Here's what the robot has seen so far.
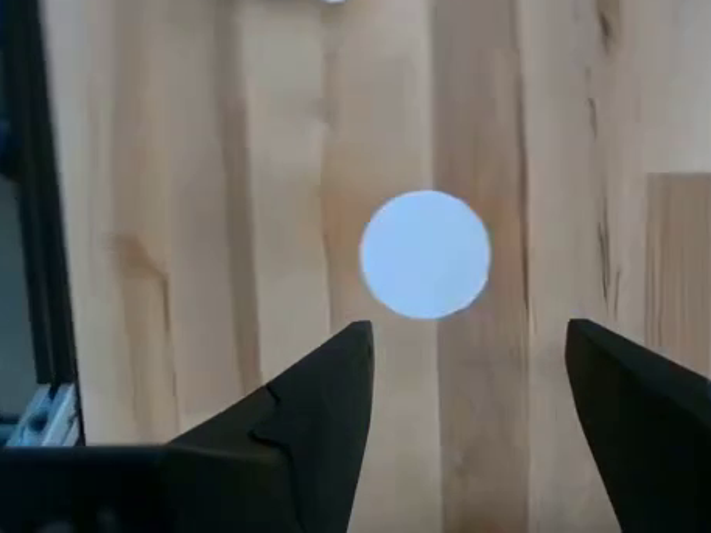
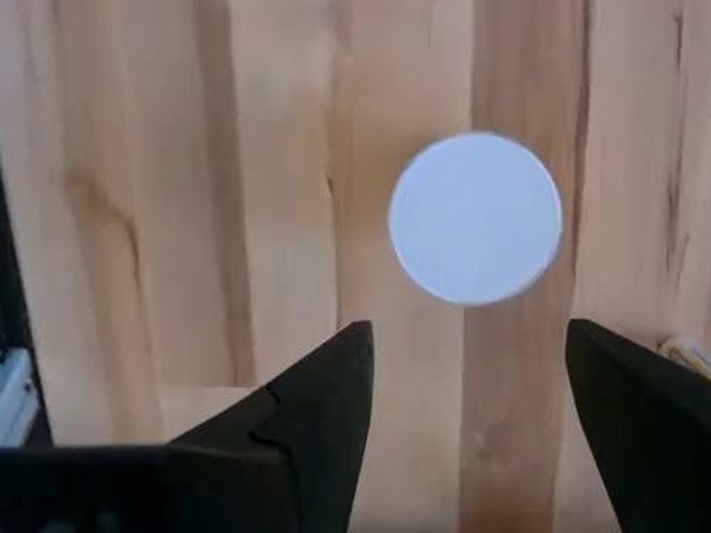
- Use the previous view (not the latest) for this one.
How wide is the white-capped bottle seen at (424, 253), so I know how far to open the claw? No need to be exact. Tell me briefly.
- Edge to edge, the white-capped bottle seen at (424, 253) spans 45 mm.
